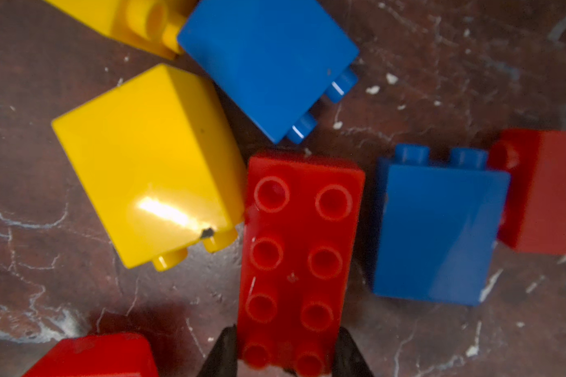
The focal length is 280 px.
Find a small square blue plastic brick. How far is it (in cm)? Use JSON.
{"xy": [259, 34], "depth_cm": 7.2}
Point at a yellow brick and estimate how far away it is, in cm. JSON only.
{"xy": [147, 142], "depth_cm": 6.4}
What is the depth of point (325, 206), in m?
0.075
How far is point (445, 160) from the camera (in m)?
0.089
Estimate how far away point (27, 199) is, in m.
0.107
